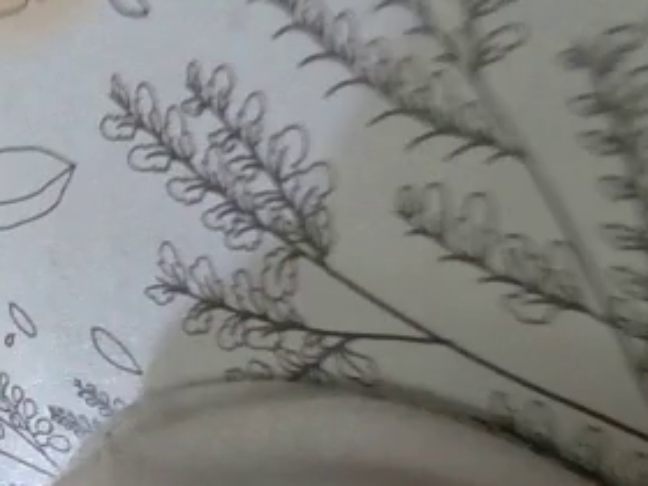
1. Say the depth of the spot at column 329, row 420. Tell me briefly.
The spot at column 329, row 420 lies at roughly 0.082 m from the camera.
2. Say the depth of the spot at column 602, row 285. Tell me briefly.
The spot at column 602, row 285 lies at roughly 0.069 m from the camera.
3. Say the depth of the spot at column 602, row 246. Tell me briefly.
The spot at column 602, row 246 lies at roughly 0.067 m from the camera.
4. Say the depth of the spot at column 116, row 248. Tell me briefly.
The spot at column 116, row 248 lies at roughly 0.091 m from the camera.
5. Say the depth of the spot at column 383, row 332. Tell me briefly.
The spot at column 383, row 332 lies at roughly 0.079 m from the camera.
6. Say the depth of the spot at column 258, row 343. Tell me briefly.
The spot at column 258, row 343 lies at roughly 0.086 m from the camera.
